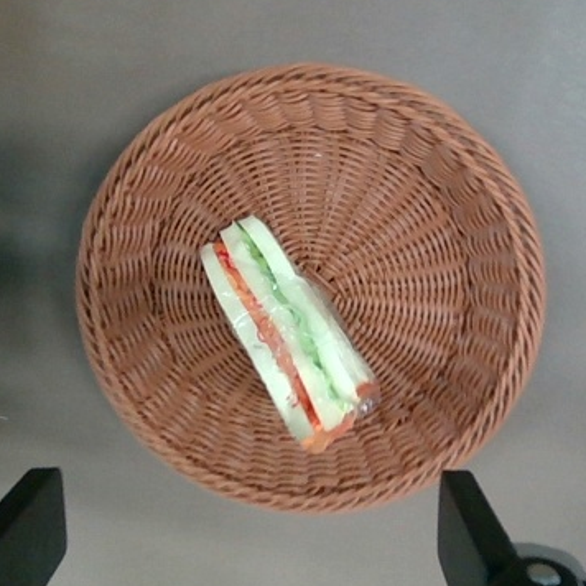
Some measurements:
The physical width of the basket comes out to 29.2 centimetres.
